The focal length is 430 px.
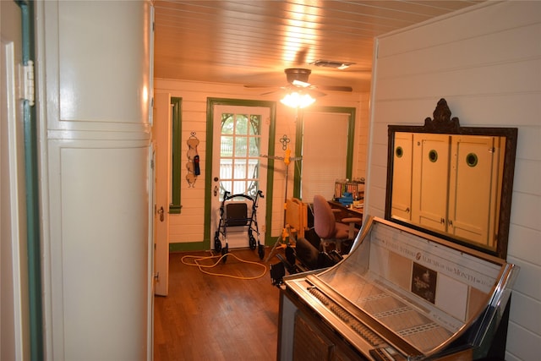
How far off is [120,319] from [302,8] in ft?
5.08

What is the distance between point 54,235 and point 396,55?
1991mm

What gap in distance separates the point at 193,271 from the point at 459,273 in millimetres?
3877

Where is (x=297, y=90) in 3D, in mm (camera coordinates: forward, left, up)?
(4000, -255, 840)

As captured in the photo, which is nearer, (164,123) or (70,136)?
(70,136)

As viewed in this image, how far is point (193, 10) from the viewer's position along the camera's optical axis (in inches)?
86.0

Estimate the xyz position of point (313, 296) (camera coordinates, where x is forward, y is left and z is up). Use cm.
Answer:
(224, -22, -60)

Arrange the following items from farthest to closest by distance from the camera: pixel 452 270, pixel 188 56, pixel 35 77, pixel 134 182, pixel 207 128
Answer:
pixel 207 128 > pixel 188 56 > pixel 452 270 > pixel 134 182 > pixel 35 77

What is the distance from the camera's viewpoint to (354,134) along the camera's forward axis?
6.60 meters

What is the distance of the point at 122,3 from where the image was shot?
51.4 inches

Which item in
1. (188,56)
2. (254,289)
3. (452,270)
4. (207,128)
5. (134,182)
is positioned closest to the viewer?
(134,182)

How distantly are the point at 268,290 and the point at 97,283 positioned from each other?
358 cm

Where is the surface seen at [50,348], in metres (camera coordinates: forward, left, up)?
(1.29, 0.66, -0.51)

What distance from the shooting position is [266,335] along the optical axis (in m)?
3.76

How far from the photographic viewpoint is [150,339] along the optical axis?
190cm

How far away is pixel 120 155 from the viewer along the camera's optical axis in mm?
1346

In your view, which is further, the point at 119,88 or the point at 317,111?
the point at 317,111

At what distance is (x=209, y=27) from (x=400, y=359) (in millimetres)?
1997

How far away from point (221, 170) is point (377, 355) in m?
4.60

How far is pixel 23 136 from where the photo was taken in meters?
1.13

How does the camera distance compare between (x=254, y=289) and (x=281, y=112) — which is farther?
(x=281, y=112)

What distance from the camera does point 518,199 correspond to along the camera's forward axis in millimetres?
1723

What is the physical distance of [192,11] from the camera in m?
2.20
